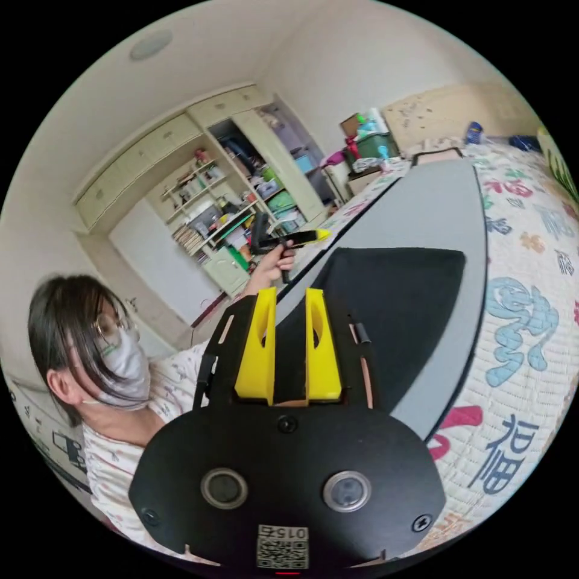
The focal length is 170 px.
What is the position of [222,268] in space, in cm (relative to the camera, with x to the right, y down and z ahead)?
(-131.7, -51.3, 311.6)

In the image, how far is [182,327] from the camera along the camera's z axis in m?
3.43

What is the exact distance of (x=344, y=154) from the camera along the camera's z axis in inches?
93.91

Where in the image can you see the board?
[434,193]

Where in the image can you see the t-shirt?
(392, 301)

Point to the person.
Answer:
(102, 386)

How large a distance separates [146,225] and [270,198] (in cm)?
290.8

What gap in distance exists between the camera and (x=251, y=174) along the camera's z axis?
2973 millimetres

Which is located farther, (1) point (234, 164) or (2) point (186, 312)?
(2) point (186, 312)

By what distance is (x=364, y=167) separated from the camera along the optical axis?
2008 mm

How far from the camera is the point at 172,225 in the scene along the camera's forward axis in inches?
121.96

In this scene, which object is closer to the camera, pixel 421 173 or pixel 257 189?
pixel 421 173

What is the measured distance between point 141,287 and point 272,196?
3481mm

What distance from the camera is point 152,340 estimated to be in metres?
2.22

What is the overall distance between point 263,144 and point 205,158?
1.34 meters

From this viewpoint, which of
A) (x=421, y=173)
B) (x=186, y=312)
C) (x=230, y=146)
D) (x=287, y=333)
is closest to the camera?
(x=287, y=333)

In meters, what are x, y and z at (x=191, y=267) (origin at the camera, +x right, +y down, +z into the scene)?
(-2.297, -0.626, 3.518)

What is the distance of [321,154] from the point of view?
10.088 ft

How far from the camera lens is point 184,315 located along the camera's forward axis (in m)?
3.70

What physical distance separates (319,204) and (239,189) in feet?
6.06
